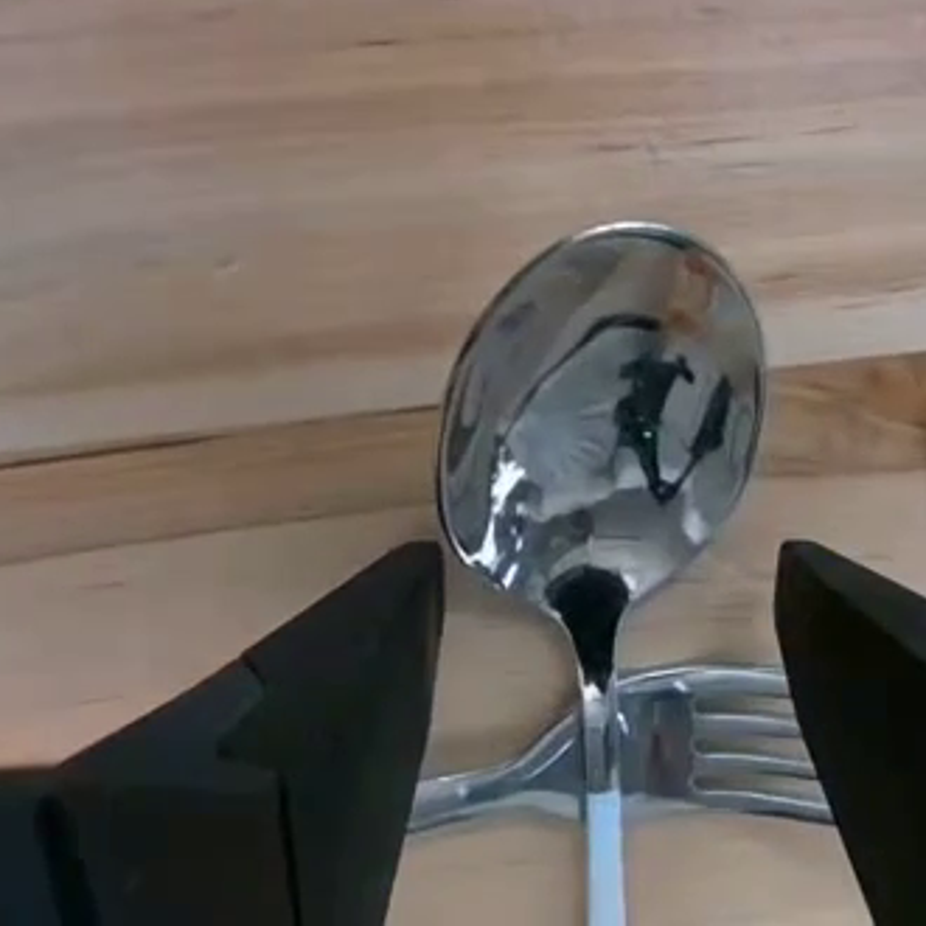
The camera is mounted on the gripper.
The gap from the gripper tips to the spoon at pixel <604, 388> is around 2.5 cm.
